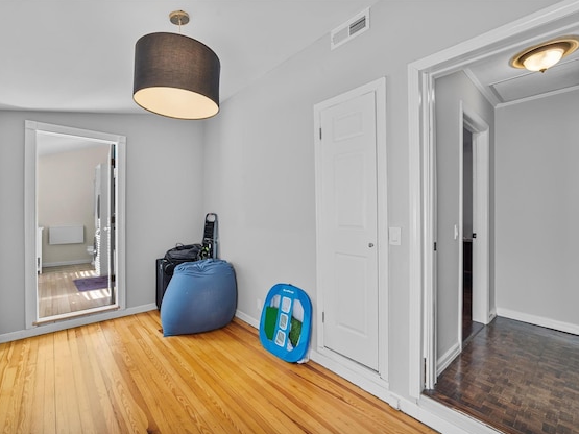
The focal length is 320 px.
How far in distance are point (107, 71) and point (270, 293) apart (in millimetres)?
2342

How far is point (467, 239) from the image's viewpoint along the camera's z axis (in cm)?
503

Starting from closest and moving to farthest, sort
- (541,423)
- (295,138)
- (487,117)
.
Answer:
(541,423) → (295,138) → (487,117)

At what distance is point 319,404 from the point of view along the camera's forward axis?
204cm

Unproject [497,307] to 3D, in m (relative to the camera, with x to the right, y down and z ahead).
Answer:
(2.37, 1.03, 3.68)

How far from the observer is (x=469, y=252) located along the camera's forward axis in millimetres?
4879

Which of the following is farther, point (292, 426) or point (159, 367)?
point (159, 367)

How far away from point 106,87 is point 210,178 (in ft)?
5.25

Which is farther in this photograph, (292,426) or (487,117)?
(487,117)

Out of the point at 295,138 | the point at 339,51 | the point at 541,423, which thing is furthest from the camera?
the point at 295,138

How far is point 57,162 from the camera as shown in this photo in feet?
21.7

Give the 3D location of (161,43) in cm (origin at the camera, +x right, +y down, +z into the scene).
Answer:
(-67, -90, 161)

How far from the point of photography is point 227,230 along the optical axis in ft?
12.4

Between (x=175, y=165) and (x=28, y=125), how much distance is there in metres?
1.51

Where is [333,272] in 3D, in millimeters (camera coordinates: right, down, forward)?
(333, 428, 2429)

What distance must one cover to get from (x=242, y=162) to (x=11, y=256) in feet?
8.09

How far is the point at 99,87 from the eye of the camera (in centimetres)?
277

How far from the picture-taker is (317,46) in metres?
2.50

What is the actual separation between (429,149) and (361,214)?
1.93 ft

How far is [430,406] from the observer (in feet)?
6.17

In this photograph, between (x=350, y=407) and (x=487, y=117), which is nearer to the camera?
(x=350, y=407)

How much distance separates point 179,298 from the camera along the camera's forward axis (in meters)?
3.08

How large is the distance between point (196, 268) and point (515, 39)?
119 inches
